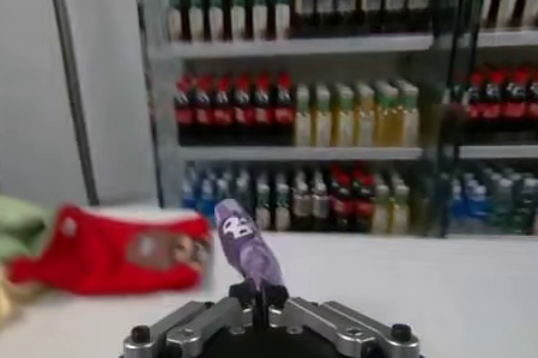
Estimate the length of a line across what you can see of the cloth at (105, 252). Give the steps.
Physical size ≈ 22.5 cm
Endpoints: (47, 248), (206, 260)
Apparent size = sqrt((206 - 47)^2 + (260 - 248)^2) = 159 px
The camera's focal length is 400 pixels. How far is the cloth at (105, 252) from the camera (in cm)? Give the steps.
Depth = focal length * physical size / apparent size = 400 * 22.5 / 159 = 56.6 cm
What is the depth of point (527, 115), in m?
1.293
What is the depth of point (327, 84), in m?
1.463
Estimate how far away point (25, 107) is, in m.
2.069
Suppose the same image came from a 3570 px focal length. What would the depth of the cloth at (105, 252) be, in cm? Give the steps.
Depth = focal length * physical size / apparent size = 3570 * 22.5 / 159 = 505.2 cm
